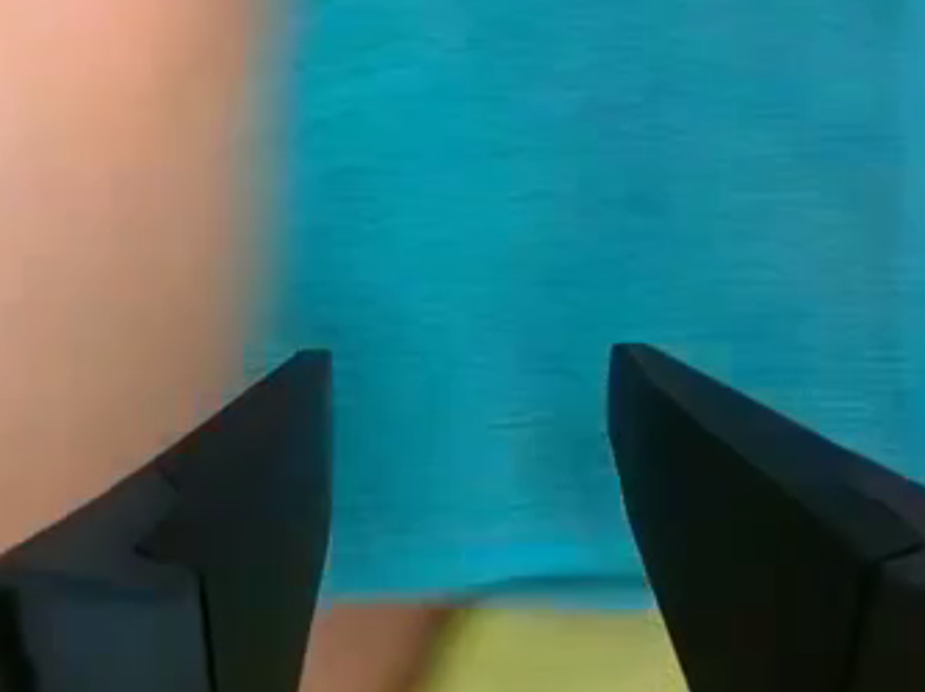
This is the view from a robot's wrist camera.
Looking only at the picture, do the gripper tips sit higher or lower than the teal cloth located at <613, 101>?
The gripper tips are lower in the picture.
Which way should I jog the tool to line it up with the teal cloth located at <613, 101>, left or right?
From what I can see, right.
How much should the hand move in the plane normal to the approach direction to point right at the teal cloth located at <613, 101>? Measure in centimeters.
Go 3.1 centimeters right and 2.2 centimeters up.
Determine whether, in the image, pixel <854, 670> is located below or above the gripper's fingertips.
Pixel <854, 670> appears below the gripper's fingertips in the image.
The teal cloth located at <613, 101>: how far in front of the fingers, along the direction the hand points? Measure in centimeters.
6.5 centimeters forward.
